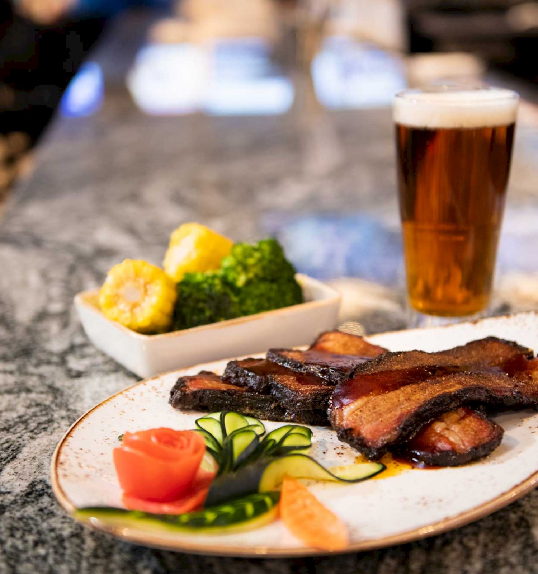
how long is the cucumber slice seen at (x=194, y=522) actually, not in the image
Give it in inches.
3 in.

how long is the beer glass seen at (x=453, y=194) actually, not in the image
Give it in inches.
6 in.

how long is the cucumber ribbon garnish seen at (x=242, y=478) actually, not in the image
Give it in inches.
6 in.

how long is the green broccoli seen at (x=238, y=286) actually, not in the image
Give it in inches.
3 in.

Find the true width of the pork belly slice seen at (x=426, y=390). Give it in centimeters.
3 cm.

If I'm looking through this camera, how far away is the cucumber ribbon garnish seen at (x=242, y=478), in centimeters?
52 cm.

